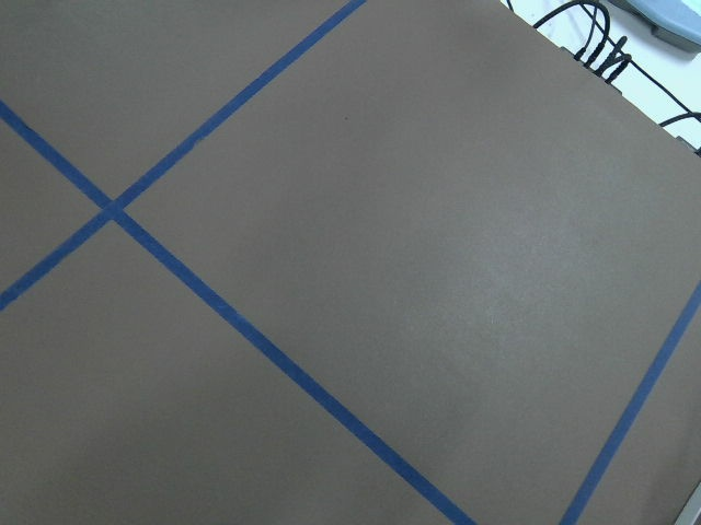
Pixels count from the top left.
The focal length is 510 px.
The estimated depth of the point at [122, 399] from the camera is 33.3 cm.
Of the point at [142, 66] and the point at [462, 473], the more remote from the camera is the point at [142, 66].
The distance between the camera and the point at [525, 112] comes out to 46.2 cm.
A straight line from the point at [525, 112] to the point at [311, 353] would be 29.3 cm long.
In this image, the depth of the point at [311, 353] is roughly 36.3 cm.
The distance from the camera to the point at [95, 268] is 35.7 cm.
From the point at [462, 473] to the point at [122, 399] it is 23.7 cm.
